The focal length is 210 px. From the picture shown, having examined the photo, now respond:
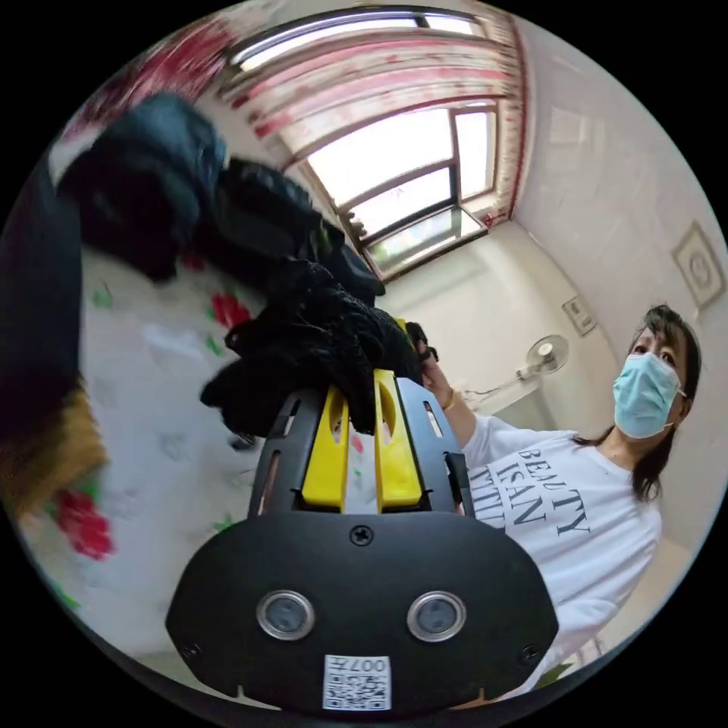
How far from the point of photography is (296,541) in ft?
0.145

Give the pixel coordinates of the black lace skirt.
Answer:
[319, 342]

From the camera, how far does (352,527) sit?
4.9 cm

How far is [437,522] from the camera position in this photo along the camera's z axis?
49 mm

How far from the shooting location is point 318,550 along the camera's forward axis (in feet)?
0.140

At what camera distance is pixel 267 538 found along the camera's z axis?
0.043 m

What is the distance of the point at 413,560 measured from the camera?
41 mm

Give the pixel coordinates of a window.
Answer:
[399,170]

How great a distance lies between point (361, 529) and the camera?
0.161ft

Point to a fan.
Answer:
[547, 353]

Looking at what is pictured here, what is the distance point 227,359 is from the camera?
486 millimetres

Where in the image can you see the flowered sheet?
(152,425)
